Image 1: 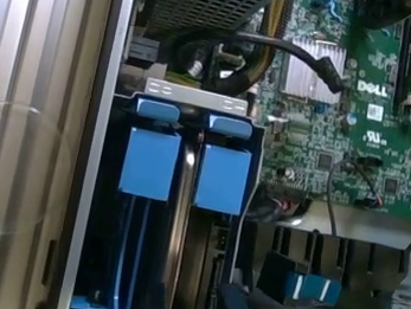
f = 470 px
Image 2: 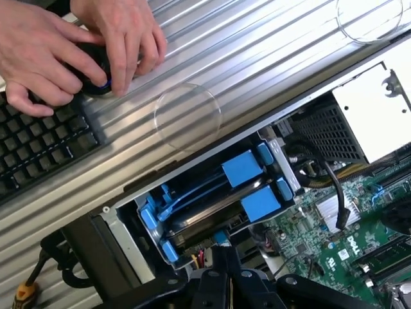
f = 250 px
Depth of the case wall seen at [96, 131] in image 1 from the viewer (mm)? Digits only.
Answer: 170
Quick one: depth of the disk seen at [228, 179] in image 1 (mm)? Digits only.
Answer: 198
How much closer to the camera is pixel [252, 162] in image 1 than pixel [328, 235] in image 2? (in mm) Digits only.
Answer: 139
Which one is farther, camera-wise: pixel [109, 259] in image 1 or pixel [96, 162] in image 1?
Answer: pixel [109, 259] in image 1
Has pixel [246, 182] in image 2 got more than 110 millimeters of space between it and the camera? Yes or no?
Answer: Yes.
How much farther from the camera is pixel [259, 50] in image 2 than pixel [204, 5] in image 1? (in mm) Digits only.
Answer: 120
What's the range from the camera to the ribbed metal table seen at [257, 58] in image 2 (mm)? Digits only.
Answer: 357
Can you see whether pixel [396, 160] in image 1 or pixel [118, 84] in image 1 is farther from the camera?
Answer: pixel [396, 160] in image 1
